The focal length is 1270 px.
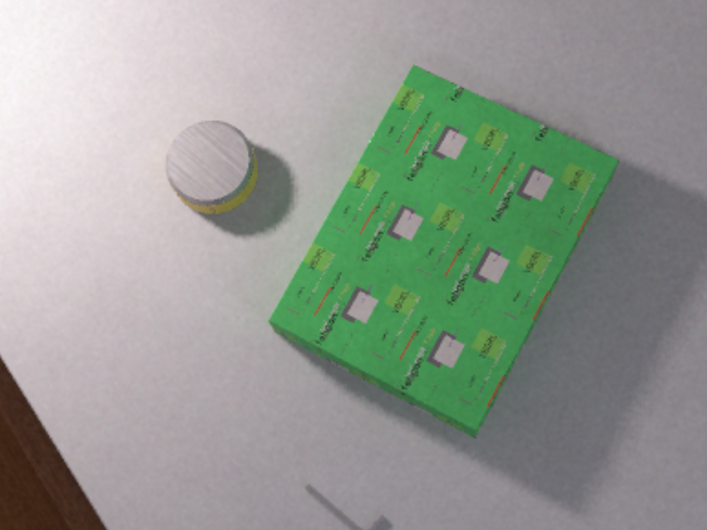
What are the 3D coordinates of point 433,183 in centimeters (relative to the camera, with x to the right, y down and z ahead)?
(7.2, -7.3, 115.3)

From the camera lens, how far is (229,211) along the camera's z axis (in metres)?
1.215

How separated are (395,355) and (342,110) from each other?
0.858ft

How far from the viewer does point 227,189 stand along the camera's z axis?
1.184m

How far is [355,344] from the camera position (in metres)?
1.120

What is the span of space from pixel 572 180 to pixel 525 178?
4.2cm

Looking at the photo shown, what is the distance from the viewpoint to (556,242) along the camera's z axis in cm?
113.1

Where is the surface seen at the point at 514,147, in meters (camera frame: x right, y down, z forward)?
(0.144, -0.106, 1.156)

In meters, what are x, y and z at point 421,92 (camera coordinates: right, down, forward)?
(0.062, -0.159, 1.177)

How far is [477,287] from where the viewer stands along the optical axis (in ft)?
3.692

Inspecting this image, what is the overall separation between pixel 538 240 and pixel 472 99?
0.477 ft

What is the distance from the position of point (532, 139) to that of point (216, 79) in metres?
0.318

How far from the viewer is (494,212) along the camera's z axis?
1142 mm

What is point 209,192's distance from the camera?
1.184m

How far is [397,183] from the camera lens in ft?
3.791

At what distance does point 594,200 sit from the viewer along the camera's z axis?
1138mm
